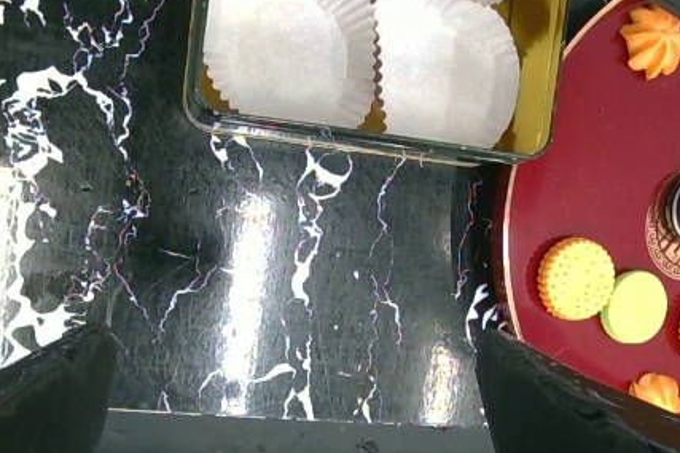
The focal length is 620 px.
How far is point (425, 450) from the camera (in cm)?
37.7
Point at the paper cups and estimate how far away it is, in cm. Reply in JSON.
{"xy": [281, 34], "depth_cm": 30.1}
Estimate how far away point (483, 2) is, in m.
0.320
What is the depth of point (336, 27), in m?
0.305
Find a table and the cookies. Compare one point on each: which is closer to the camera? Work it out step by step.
Table: at (35, 193), depth ≈ 28.6 cm
Cookies: at (575, 278), depth ≈ 35.5 cm
Compare the depths: 28.6 < 35.5
Closer: table
